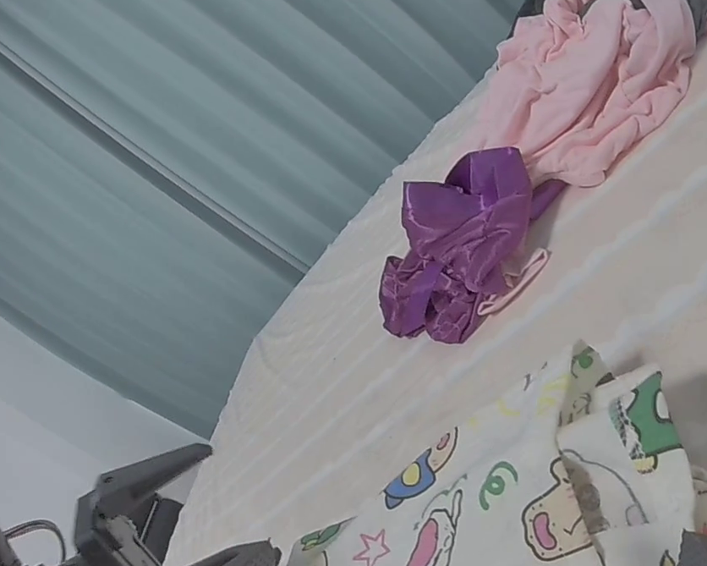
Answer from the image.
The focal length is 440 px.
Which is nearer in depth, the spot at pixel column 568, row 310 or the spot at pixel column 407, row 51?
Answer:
The spot at pixel column 568, row 310.
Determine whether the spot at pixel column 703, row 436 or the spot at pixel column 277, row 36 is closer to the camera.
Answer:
The spot at pixel column 703, row 436.
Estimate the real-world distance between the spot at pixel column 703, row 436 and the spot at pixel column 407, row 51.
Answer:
1.50 m.
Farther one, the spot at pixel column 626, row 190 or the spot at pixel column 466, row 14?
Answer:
The spot at pixel column 466, row 14.
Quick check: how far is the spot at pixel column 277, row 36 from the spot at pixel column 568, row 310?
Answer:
1.50 m.
